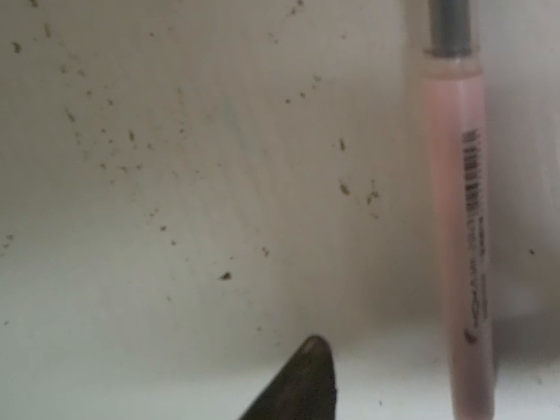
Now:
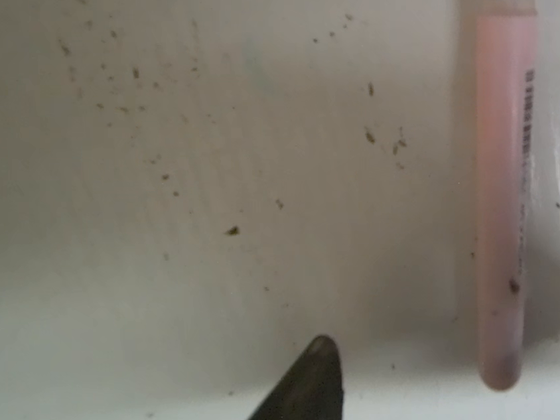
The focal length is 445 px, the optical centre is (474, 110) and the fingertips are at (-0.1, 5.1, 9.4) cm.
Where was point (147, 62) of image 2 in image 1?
[140, 125]
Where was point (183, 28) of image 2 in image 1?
[169, 94]
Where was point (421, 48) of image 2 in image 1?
[385, 104]
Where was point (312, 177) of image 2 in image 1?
[293, 226]
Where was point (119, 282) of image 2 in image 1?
[128, 312]
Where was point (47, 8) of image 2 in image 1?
[53, 81]
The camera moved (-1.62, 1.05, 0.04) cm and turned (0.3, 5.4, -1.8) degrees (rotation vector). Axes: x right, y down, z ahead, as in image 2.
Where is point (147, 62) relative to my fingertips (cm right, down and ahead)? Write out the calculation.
Match in image 1: (140, 125)
Lens distortion: small
Corrected for the turn = (140, 125) rotated by (-0.3, -5.4, 1.8) degrees = (69, 117)
Shift in x = 69 - 147 = -78 px
Pixels from centre = 69 - 474 = -405 px
Depth = (focal length · move right - pixels from centre · move ahead) / shift = (445 · (-1.62) - (-405) · 0.04) / (-78) = (-720.9 - (-16.2)) / (-78) = -704.7 / (-78) = 9.0 cm
Right of the camera = (x - centre x) · depth / focal length = (147 - 474) · 9.0 / 445 = -6.6 cm
Down from the camera = (y - centre y) · depth / focal length = (62 - 110) · 9.0 / 445 = -1.0 cm
Offset = (right, down, depth) - fingertips = (-6.6, -1.0, 9.0) - (-0.1, 5.1, 9.4) = (-6.5, -6.1, -0.4) cm
Between the fingers? no
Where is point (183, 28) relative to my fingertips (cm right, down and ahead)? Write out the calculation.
Match in image 1: (169, 94)
Lens distortion: small
Corrected for the turn = (169, 94) rotated by (-0.3, -5.4, 1.8) degrees = (104, 84)
Shift in x = 104 - 183 = -79 px
Pixels from centre = 104 - 474 = -370 px
Depth = (focal length · move right - pixels from centre · move ahead) / shift = (445 · (-1.62) - (-370) · 0.04) / (-79) = (-720.9 - (-14.8)) / (-79) = -706.1 / (-79) = 8.9 cm
Right of the camera ≈ -5.9 cm
Down from the camera ≈ -1.5 cm
Offset = (right, down, depth) - fingertips = (-5.9, -1.5, 8.9) - (-0.1, 5.1, 9.4) = (-5.8, -6.6, -0.5) cm
Between the fingers? no
